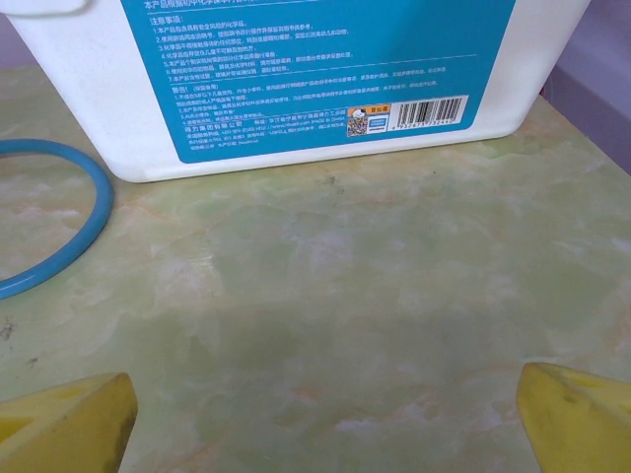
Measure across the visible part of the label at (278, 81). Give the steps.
Physical span: about 18.2 cm
Edge pixels: (151, 81), (487, 81)
Span in the image = 487 - 151 = 336 px
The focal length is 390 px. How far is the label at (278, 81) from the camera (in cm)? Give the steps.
Distance from the camera = focal length * physical span / span in the image = 390 * 18.2 / 336 = 21.1 cm
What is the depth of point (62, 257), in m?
0.20
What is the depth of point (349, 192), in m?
0.23
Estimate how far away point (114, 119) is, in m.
0.20
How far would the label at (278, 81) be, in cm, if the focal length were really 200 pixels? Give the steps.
Distance from the camera = focal length * physical span / span in the image = 200 * 18.2 / 336 = 10.8 cm
